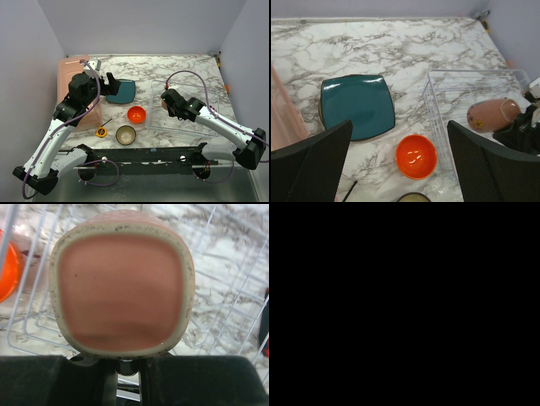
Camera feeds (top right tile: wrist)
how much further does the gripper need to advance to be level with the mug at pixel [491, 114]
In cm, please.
I'd say 13.0 centimeters.
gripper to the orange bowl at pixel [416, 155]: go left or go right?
The answer is right.
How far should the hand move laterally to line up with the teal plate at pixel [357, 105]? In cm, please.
Best guess: 12.8 centimeters to the left.
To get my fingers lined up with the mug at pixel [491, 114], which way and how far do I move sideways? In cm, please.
It's 19.5 centimeters to the right.
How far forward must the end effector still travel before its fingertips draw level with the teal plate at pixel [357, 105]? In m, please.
0.203 meters along the approach axis.
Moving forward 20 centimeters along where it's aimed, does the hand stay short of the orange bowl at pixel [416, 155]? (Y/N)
N
